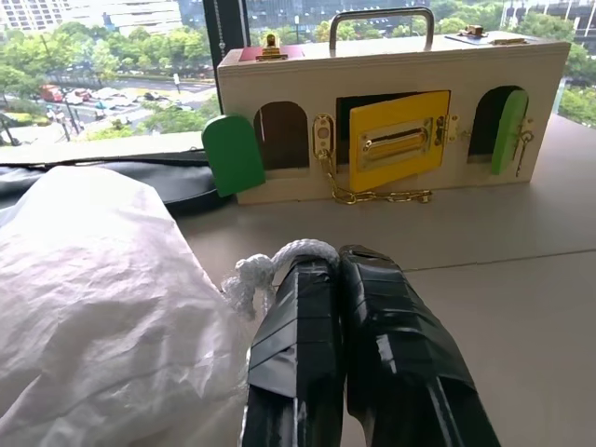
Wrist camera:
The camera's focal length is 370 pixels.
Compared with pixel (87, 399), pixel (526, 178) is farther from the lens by 26 cm.
